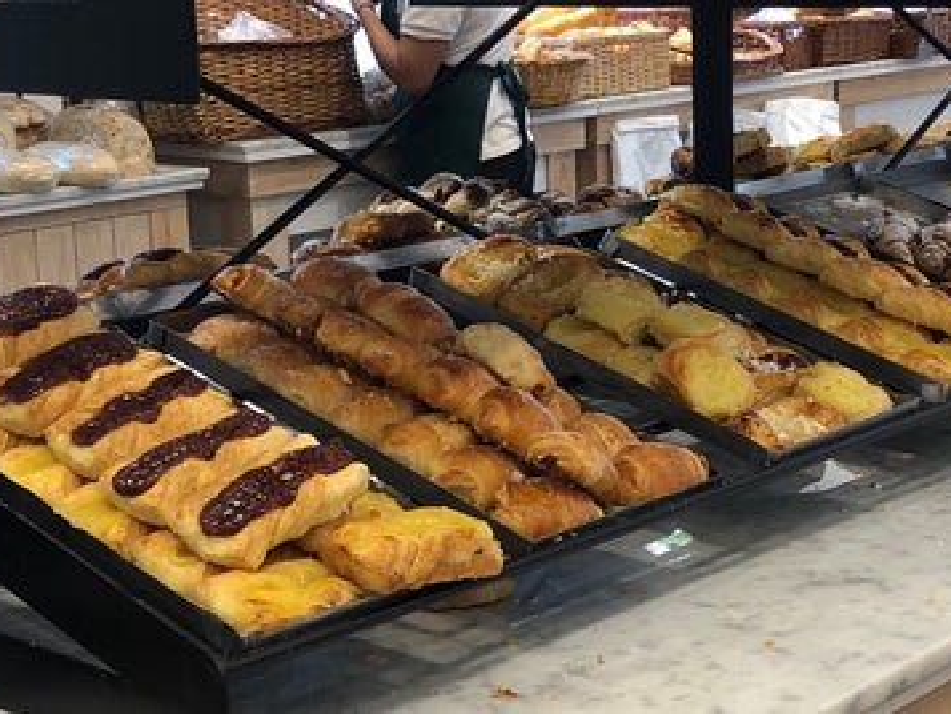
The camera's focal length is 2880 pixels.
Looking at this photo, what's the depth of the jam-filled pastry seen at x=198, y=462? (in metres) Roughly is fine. 2.1
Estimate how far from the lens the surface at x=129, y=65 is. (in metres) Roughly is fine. 1.9
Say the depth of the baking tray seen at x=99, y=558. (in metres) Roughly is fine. 2.1
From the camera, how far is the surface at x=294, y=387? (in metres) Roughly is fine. 2.3
